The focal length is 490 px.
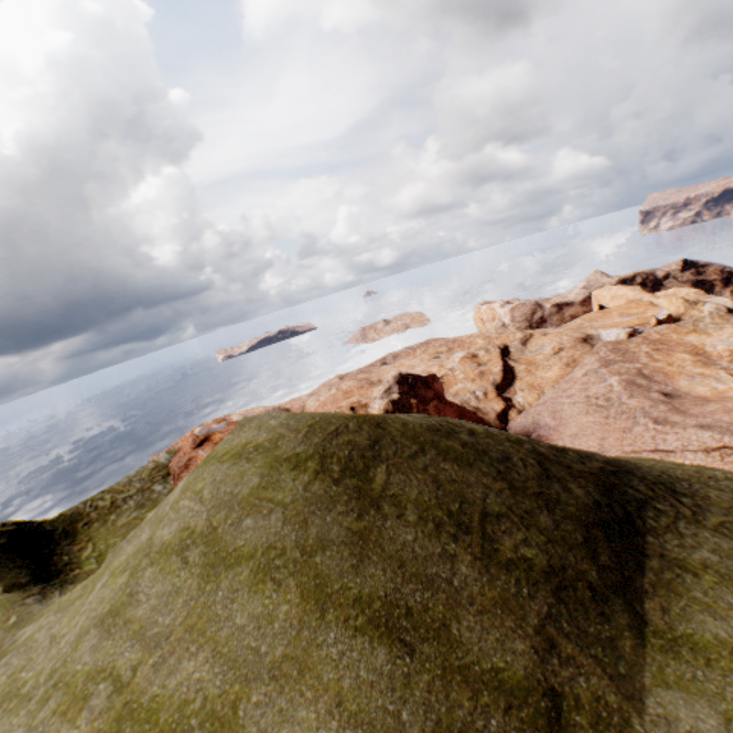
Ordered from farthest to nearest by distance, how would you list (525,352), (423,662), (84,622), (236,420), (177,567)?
1. (525,352)
2. (236,420)
3. (84,622)
4. (177,567)
5. (423,662)

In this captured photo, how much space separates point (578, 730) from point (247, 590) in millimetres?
6892

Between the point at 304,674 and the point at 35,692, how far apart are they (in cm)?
769

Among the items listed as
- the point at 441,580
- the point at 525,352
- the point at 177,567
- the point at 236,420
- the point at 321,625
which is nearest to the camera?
the point at 321,625

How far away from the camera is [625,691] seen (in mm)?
9722

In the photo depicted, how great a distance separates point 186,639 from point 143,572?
331cm

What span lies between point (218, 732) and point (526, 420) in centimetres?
3784

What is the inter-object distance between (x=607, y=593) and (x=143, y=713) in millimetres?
10101

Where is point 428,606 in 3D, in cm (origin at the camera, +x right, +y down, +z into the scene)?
(128, 501, 1084)

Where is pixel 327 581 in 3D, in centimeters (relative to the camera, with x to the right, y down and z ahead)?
(-87, 470, 1123)

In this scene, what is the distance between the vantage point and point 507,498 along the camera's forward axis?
14.1 metres

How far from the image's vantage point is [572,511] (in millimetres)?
14284

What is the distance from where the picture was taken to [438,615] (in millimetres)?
10682

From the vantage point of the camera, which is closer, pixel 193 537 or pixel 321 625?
pixel 321 625

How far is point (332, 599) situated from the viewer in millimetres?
10877

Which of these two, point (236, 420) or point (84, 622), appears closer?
point (84, 622)

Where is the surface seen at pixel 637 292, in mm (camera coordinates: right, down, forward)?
(41537, -11424, 74571)

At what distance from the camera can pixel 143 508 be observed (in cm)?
3137

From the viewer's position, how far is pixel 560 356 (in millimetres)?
52052

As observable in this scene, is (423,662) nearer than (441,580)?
Yes

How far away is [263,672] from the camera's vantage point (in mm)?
9908

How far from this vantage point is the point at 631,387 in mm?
36747

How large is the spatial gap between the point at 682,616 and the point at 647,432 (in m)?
22.0
